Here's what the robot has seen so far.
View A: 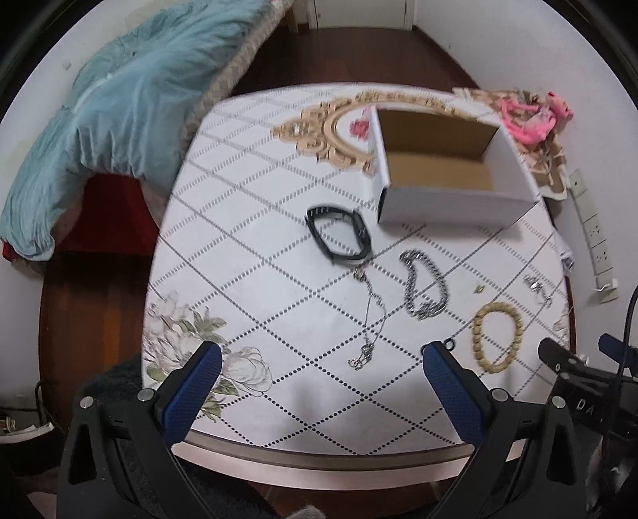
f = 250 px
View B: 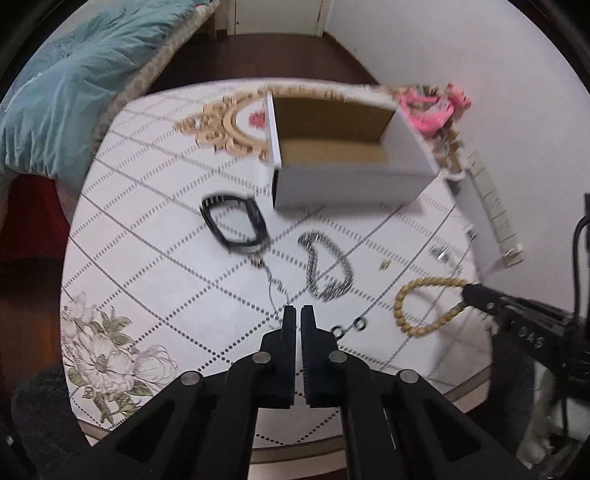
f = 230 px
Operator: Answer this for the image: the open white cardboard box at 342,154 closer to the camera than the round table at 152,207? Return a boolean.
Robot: false
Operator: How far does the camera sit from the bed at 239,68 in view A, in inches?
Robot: 18.6 inches
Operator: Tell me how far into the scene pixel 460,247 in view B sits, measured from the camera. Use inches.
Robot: 10.5 inches
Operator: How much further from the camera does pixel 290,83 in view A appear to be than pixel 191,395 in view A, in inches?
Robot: 37.9 inches
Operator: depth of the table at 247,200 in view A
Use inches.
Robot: 11.2 inches
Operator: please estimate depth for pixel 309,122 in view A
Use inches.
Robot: 12.6 inches
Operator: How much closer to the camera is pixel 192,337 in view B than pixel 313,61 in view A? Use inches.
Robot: 36.5 inches
